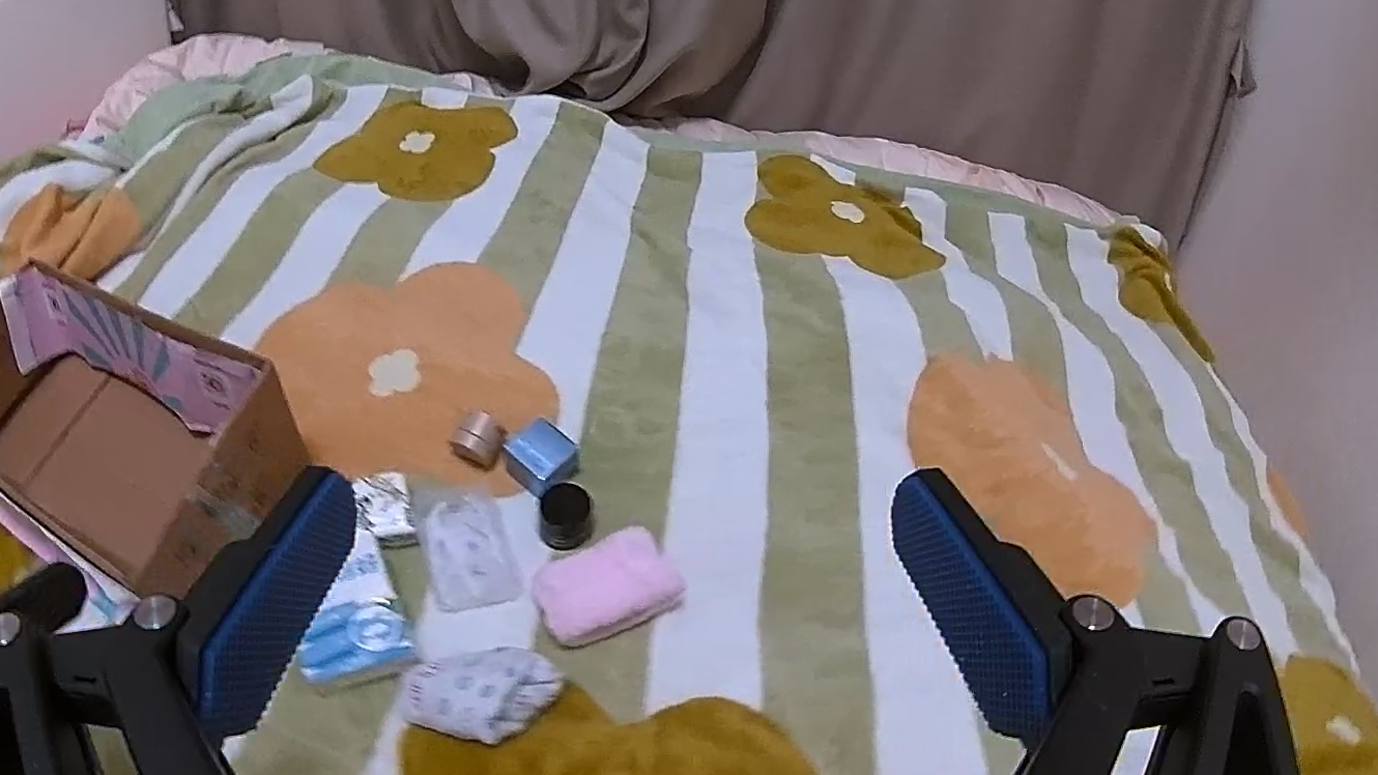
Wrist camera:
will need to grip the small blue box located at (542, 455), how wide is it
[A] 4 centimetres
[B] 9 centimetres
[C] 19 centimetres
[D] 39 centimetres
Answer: [A] 4 centimetres
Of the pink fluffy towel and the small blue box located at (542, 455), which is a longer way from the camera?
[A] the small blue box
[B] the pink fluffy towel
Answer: [A] the small blue box
